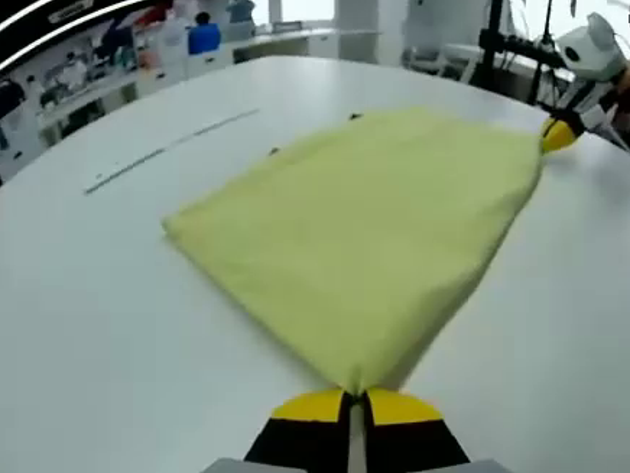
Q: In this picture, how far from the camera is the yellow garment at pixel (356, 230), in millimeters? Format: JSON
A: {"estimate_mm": 201}
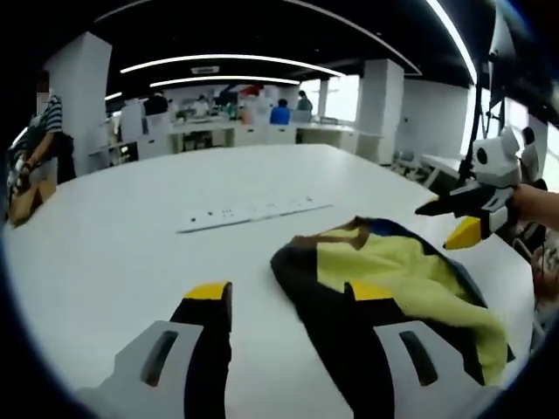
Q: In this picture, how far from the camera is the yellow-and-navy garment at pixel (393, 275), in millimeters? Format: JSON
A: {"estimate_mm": 165}
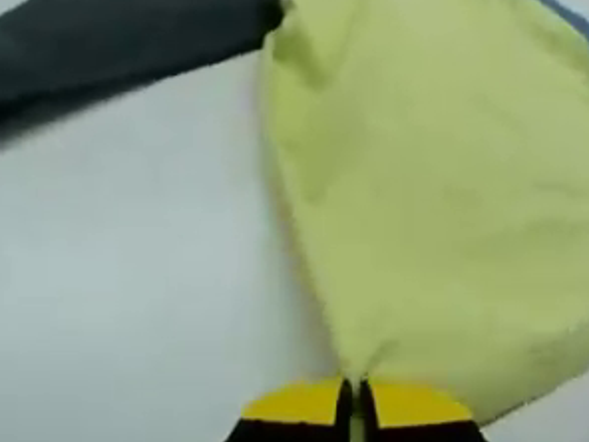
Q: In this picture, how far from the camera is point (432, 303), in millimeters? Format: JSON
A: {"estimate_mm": 158}
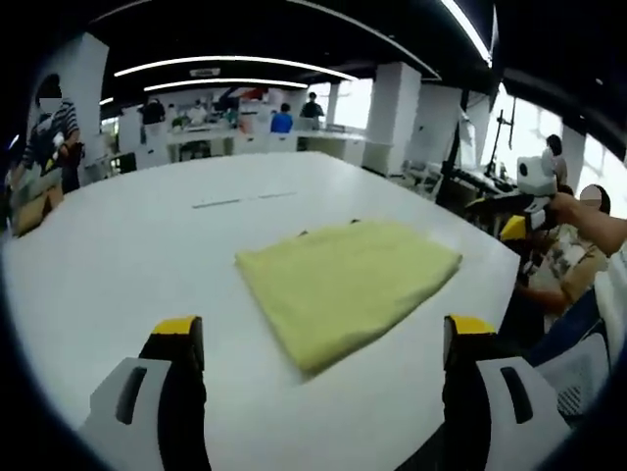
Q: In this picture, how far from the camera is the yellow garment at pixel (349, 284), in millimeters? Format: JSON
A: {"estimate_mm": 289}
